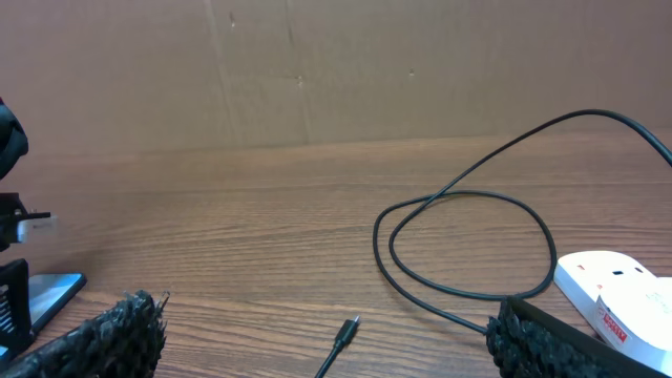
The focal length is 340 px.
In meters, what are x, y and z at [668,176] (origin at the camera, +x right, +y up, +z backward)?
(0.420, 0.013, -0.423)

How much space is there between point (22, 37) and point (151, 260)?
58.7 centimetres

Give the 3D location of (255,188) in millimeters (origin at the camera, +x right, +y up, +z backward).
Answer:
(-120, -1, -528)

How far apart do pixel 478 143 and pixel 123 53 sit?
2.169 feet

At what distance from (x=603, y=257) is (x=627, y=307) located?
3.04 inches

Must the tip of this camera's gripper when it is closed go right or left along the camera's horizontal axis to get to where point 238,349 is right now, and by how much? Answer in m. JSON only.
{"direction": "left", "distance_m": 0.079}

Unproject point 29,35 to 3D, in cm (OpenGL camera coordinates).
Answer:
(-57.7, 29.0, -64.3)

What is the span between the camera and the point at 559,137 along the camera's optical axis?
54.8 cm

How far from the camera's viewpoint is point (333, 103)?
609 mm

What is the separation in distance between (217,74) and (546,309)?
601 millimetres

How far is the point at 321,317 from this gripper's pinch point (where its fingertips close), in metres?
0.226

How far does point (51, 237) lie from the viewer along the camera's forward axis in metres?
0.477

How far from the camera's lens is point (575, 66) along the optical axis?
51.7cm

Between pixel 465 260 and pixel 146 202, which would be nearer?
pixel 465 260

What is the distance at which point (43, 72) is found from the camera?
2.222ft

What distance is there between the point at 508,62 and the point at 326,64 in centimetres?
29.2

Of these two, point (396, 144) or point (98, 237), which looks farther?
point (396, 144)

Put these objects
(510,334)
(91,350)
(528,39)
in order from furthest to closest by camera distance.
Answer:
1. (528,39)
2. (510,334)
3. (91,350)

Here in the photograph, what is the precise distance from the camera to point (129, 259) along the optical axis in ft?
1.350

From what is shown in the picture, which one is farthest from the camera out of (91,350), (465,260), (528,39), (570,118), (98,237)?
(570,118)

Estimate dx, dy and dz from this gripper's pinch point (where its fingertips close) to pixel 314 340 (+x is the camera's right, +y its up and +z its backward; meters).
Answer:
(-0.015, -0.094, -0.190)

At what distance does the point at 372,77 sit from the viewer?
1.893 ft

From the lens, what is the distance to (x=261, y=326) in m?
0.304

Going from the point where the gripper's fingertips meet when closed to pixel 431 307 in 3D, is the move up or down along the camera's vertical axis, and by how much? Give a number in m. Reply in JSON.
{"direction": "down", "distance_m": 0.068}

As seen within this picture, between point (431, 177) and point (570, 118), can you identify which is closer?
point (431, 177)

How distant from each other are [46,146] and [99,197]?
345mm

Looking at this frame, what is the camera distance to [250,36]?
57.9cm
